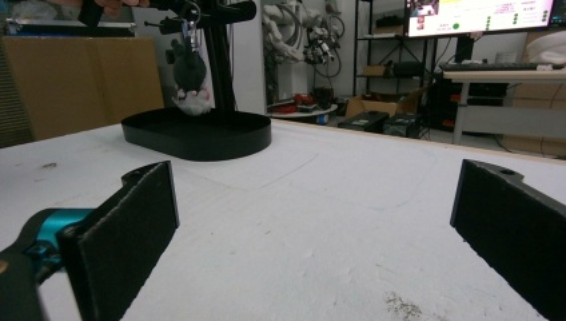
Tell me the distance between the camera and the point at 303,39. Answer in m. The point at 303,39 sits about 2.99 meters away.
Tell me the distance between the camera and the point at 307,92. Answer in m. The point at 307,92 sits about 3.52 meters away.
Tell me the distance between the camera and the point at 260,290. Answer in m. The point at 260,290 sits about 0.17 meters away.
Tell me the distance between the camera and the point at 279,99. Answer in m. The point at 279,99 sits about 3.44 meters away.
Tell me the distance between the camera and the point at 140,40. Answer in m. The point at 140,40 sits about 1.88 meters away.
